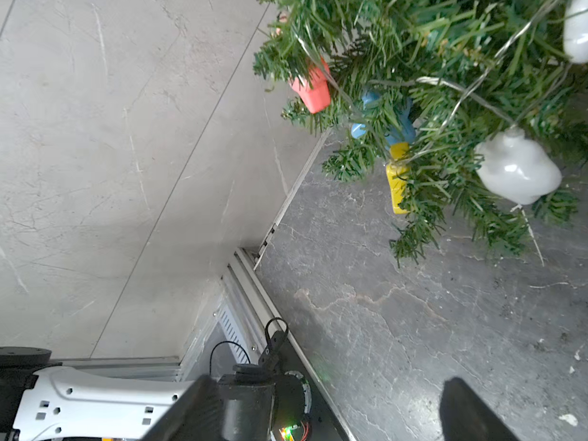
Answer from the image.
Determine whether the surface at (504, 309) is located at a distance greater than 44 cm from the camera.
No.
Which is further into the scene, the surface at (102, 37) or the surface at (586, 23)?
The surface at (102, 37) is farther.
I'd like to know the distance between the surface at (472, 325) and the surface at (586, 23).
About 28.8 cm.
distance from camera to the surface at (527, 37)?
14.5 cm from the camera.
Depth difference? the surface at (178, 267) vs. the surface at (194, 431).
It's 58.5 cm deeper.
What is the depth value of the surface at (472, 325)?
It's roughly 33.6 cm from the lens.
